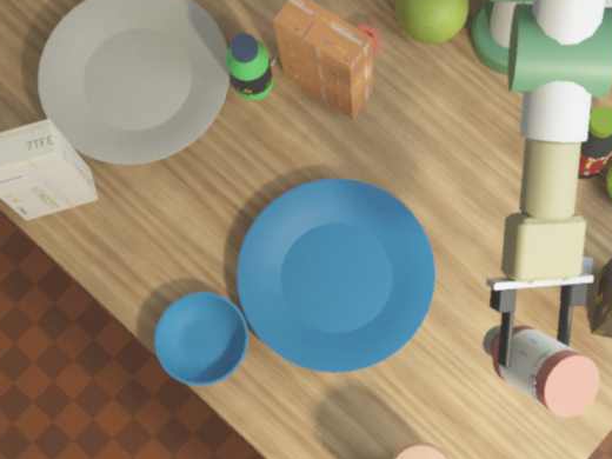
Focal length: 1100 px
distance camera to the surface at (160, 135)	1.27m
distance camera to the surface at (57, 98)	1.28m
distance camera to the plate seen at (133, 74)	1.29m
